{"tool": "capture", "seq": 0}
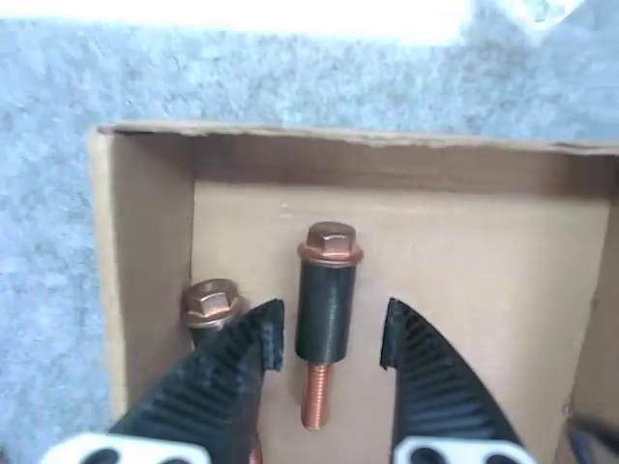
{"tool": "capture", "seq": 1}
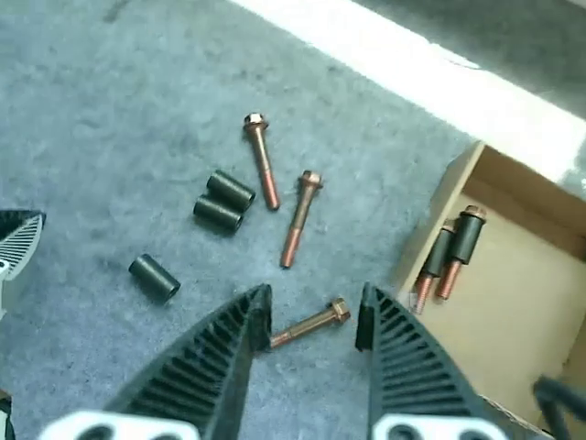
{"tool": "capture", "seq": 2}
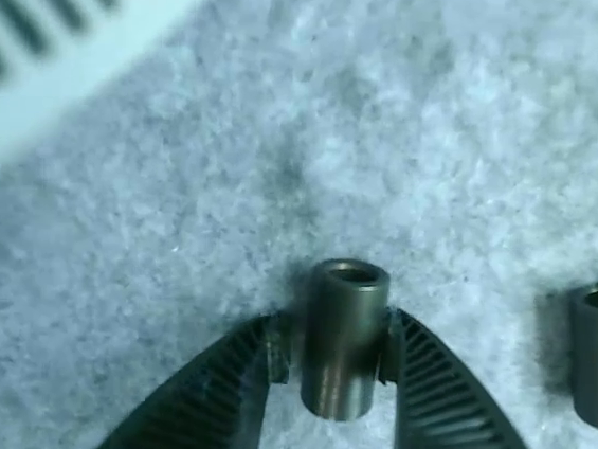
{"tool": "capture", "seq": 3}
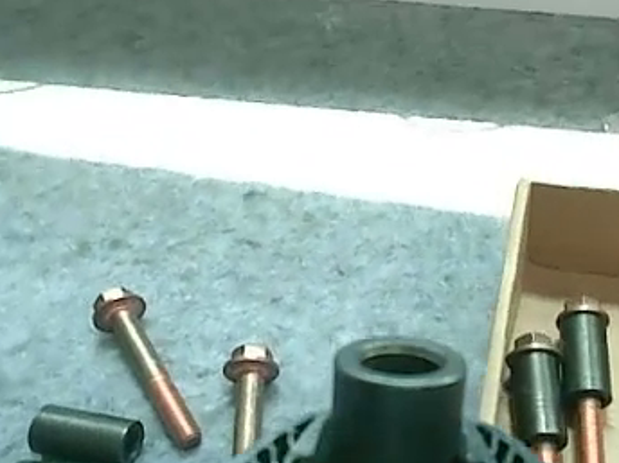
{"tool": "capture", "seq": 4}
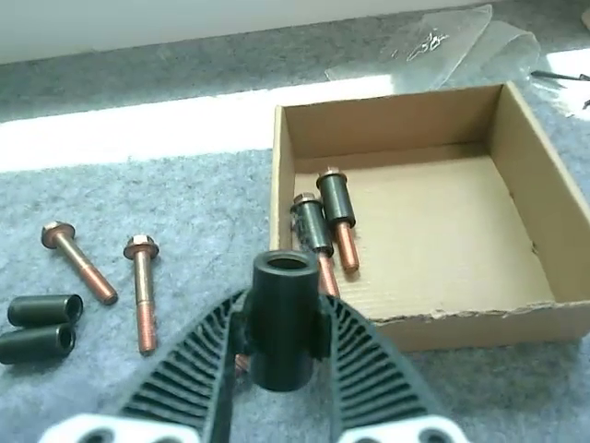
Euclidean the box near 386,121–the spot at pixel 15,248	10.4 inches
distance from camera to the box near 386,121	11.1 inches
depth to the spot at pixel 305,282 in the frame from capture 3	13.8 inches
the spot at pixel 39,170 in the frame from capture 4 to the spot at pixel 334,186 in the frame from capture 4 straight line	9.4 inches
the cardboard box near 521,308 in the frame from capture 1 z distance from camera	12.6 inches
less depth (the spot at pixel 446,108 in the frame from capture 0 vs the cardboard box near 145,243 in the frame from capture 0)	the cardboard box near 145,243 in the frame from capture 0
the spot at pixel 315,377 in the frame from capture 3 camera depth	12.4 inches
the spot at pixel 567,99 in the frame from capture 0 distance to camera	5.3 inches
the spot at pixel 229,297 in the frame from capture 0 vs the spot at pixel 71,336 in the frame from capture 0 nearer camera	the spot at pixel 229,297 in the frame from capture 0
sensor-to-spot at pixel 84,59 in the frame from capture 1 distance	13.2 inches
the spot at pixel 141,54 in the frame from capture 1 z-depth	13.4 inches
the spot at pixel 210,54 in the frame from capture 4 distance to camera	16.4 inches
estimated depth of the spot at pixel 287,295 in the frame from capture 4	4.4 inches
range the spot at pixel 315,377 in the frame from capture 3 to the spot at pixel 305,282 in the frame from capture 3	1.9 inches
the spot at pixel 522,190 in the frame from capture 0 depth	5.6 inches
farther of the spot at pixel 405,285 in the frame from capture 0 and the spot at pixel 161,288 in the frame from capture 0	the spot at pixel 405,285 in the frame from capture 0
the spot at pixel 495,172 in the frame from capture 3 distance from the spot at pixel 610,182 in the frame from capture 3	2.2 inches
